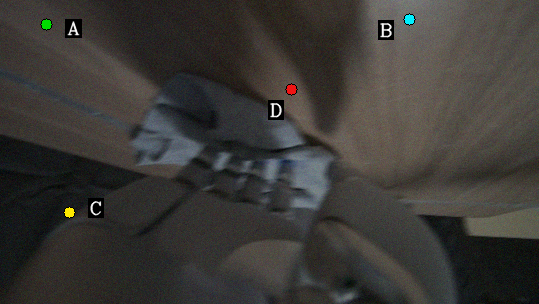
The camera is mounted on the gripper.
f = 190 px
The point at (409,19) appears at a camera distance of 86 mm.
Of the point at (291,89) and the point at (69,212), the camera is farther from the point at (69,212).
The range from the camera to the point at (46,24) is 102 mm.
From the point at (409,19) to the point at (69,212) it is 516 mm.
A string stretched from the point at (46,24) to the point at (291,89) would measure 143 mm.
